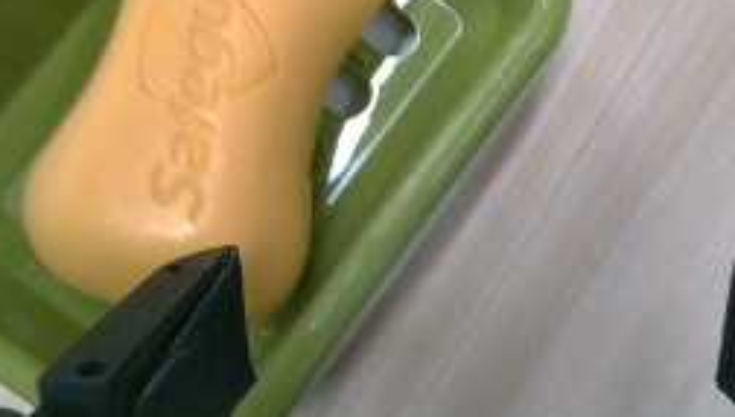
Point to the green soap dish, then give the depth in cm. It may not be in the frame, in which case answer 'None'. (x=488, y=68), 11.9 cm
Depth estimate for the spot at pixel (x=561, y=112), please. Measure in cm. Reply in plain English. I'd say 15.0 cm.
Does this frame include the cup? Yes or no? no
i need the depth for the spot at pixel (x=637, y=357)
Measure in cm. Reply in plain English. Close to 14.3 cm.
